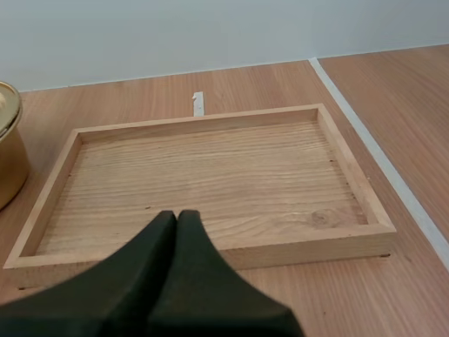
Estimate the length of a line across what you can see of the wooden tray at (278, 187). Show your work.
Actual size ≈ 26.1 cm
Opposite edges: (31, 212), (365, 178)
Apparent size = √((365 - 31)² + (212 - 178)²) = 336 px
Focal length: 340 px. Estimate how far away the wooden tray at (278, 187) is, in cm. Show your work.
Distance = focal length × actual size / apparent size = 340 × 26.1 / 336 = 26.4 cm
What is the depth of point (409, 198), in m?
0.27
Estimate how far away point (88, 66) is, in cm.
46.8
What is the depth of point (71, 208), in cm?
28.1
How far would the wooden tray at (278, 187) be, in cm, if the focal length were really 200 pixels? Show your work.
Distance = focal length × actual size / apparent size = 200 × 26.1 / 336 = 15.5 cm
